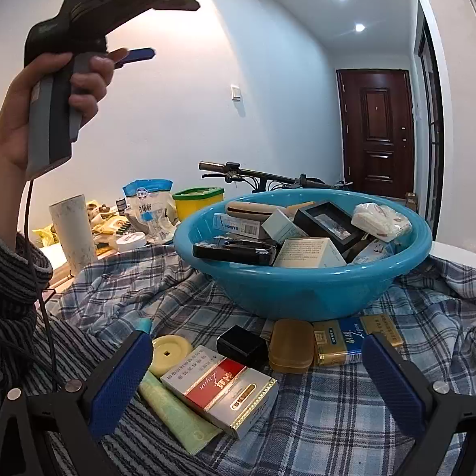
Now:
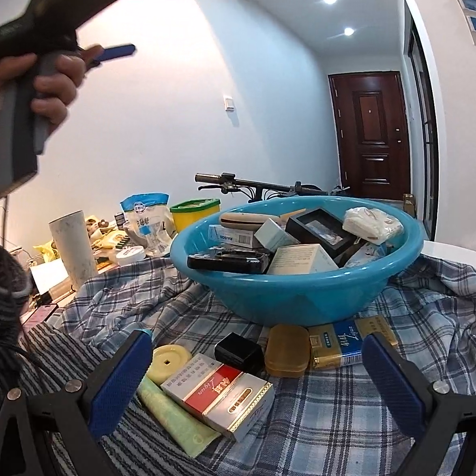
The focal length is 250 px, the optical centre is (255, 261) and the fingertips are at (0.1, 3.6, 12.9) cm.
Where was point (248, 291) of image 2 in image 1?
[253, 283]
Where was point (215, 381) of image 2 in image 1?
[217, 376]
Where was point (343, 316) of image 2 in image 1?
[348, 313]
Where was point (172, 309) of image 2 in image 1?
[173, 299]
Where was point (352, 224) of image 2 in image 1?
[361, 220]
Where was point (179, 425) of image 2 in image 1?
[179, 419]
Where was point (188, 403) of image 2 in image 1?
[189, 397]
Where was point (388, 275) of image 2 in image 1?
[396, 274]
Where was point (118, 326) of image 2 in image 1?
[117, 314]
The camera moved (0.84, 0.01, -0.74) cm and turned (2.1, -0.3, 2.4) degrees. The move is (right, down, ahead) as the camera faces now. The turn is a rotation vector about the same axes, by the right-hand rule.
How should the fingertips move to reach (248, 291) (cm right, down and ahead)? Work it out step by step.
Match in image 1: (253, 283)
Lens distortion: small
Without the rotation = (253, 283) rotated by (-2.1, 0.3, -2.4) degrees = (255, 292)
Disparity in x = 255 - 248 = 7 px, too small to triangulate
Depth by eye ≈ 20.7 cm
Right of the camera = (x - centre x) · depth / focal length = (248 - 255) · 20.7 / 250 = -0.6 cm
Down from the camera = (y - centre y) · depth / focal length = (291 - 261) · 20.7 / 250 = 2.5 cm
Offset = (right, down, depth) - fingertips = (-0.6, 2.5, 20.7) - (0.1, 3.6, 12.9) = (-0.7, -1.1, 7.8) cm
Is that point where the fingertips would close? no
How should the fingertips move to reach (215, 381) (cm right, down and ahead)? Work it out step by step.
Match in image 1: (217, 376)
Lens distortion: too large to triangulate
Depth by eye ≈ 19.7 cm
Right of the camera ≈ -3.5 cm
Down from the camera ≈ 10.5 cm
Offset = (right, down, depth) - fingertips = (-3.5, 10.5, 19.7) - (0.1, 3.6, 12.9) = (-3.6, 6.9, 6.8) cm
Is that point where the fingertips would close? no
